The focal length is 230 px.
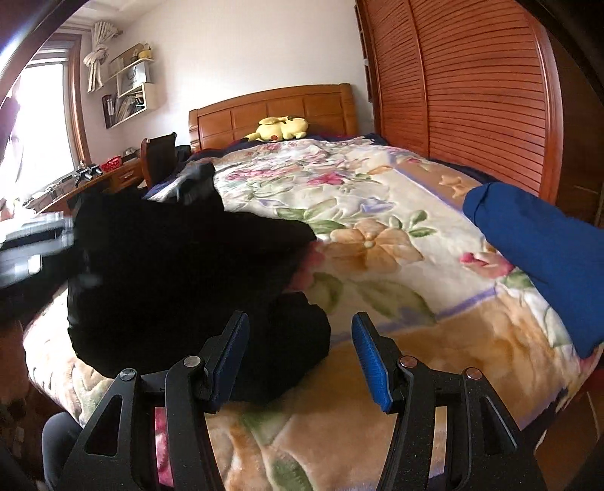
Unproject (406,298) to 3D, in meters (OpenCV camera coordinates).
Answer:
(0.119, 0.046, 0.238)

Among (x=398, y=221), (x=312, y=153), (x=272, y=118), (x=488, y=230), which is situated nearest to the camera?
(x=488, y=230)

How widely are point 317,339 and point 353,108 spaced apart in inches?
77.08

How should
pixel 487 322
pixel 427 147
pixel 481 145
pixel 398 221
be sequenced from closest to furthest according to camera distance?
pixel 487 322, pixel 398 221, pixel 481 145, pixel 427 147

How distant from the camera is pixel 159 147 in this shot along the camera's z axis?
1222 millimetres

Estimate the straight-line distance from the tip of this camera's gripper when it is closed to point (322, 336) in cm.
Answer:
5.3

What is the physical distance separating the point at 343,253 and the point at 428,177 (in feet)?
1.264

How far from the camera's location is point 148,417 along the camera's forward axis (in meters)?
0.052

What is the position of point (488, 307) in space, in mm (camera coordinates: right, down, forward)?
(200, 52, 183)

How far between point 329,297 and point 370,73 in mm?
1662

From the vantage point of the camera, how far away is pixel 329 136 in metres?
1.552

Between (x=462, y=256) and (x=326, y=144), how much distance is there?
53.52 inches

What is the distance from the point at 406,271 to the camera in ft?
0.930

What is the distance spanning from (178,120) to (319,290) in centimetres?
221.5

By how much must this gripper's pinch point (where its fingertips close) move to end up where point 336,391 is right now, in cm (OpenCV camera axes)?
(2.7, 6.8, 3.1)

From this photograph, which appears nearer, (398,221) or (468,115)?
(398,221)

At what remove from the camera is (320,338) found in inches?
6.77

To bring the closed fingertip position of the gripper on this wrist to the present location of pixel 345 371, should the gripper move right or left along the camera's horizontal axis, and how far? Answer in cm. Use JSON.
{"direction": "right", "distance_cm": 3.7}

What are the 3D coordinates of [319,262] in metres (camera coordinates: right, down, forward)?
(0.028, 0.007, 0.329)

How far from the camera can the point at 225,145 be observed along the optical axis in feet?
5.595

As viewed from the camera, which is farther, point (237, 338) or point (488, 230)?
point (488, 230)

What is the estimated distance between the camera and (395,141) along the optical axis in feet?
3.973

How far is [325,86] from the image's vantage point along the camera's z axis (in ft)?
4.977

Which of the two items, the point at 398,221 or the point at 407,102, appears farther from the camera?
the point at 407,102

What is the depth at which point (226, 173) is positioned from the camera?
1.099 m

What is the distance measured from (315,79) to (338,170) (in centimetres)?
139.7

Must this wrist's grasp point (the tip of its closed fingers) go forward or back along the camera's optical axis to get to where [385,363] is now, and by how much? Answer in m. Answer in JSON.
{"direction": "back", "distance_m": 0.054}
